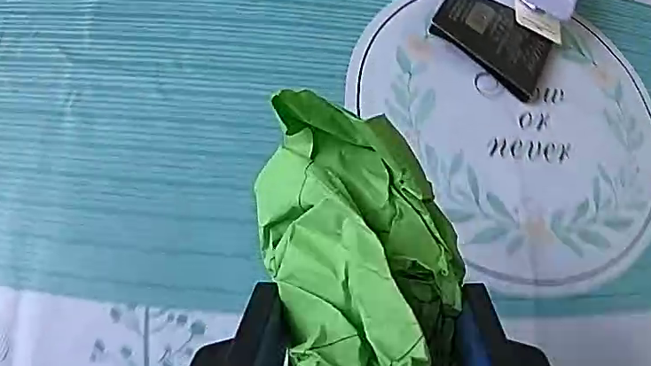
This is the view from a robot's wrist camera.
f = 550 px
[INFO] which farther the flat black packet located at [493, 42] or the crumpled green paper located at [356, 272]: The flat black packet.
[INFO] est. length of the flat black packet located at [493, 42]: 7.2 cm.
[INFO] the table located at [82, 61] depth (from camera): 26.9 cm.
